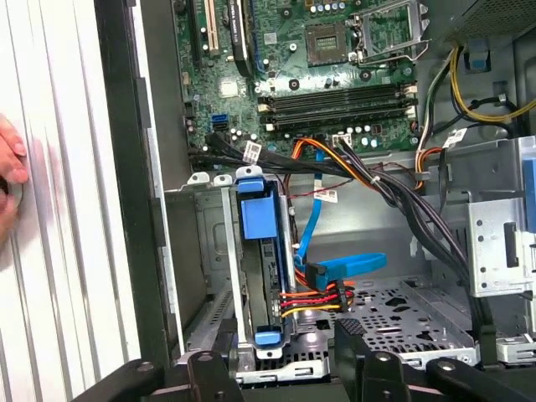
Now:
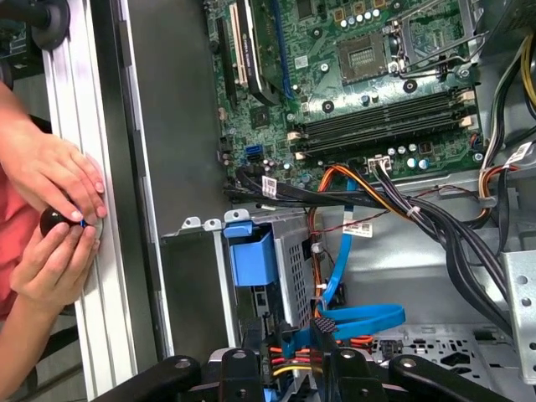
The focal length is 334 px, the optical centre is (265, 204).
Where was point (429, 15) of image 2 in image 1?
[383, 17]
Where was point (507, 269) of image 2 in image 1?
[469, 216]
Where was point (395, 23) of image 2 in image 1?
[357, 18]
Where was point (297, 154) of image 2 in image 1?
[268, 125]
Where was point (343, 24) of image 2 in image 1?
[313, 10]
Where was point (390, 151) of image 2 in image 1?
[349, 129]
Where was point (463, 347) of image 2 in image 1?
[397, 294]
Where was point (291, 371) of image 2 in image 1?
[292, 313]
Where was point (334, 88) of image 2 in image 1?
[300, 68]
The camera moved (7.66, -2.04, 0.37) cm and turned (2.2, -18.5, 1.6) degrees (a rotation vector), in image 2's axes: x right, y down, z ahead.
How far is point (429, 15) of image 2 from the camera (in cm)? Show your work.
Same point in image 1: (383, 17)
Lens distortion: small
Corrected for the turn = (383, 17) rotated by (-2.2, 18.5, -1.6) degrees = (514, -5)
Shift in x = 514 − 429 = 85 px
Pixels from centre = 514 − 265 = 249 px
Depth = (focal length × move right − pixels from centre × move ahead) / shift = (334 × 7.66 − 249 × 0.37) / 85 = (2558.44 − 92.13) / 85 = 2466.31 / 85 = 29.0 cm
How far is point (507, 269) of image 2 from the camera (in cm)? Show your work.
Same point in image 1: (469, 216)
Lens distortion: small
Corrected for the turn = (469, 216) rotated by (-2.2, 18.5, -1.6) degrees = (663, 226)
Shift in x = 663 − 507 = 156 px
Pixels from centre = 663 − 265 = 398 px
Depth = (focal length × move right − pixels from centre × move ahead) / shift = (334 × 7.66 − 398 × 0.37) / 156 = (2558.44 − 147.26) / 156 = 2411.18 / 156 = 15.5 cm
